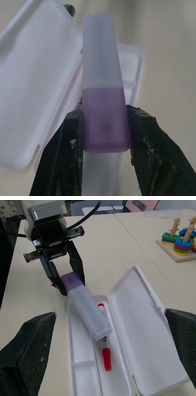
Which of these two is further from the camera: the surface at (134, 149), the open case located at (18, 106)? open case located at (18, 106)
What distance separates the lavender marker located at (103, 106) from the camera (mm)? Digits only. 96
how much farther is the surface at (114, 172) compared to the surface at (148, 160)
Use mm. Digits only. 92
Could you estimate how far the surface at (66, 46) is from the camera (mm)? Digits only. 206
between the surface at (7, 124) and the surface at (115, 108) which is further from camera surface at (7, 124)
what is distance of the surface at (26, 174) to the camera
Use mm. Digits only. 168
